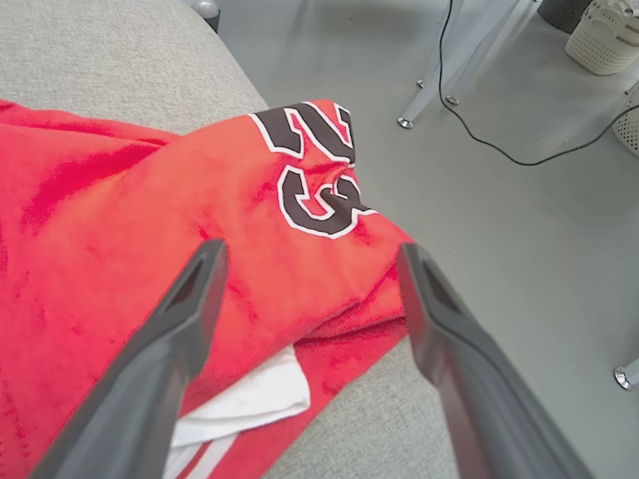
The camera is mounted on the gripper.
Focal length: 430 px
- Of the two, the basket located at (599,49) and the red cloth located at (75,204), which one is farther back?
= basket
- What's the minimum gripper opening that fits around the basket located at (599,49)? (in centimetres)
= 16.8
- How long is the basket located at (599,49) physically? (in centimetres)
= 24.9
